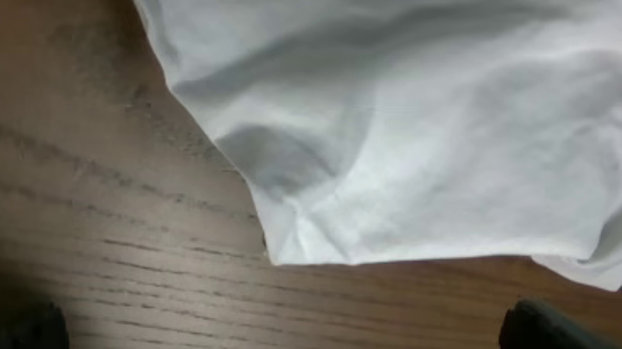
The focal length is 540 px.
Question: Before approaching the white cloth at (470, 27), how far must I move horizontally and vertically to be lined up (cm)? No need to be exact. Number only. Positive means right and down.
Answer: [6, -3]

Question: How far should the end effector advance along its axis to be level with the white cloth at (470, 27) (cm)? No need to be exact. Number only.
Answer: 11

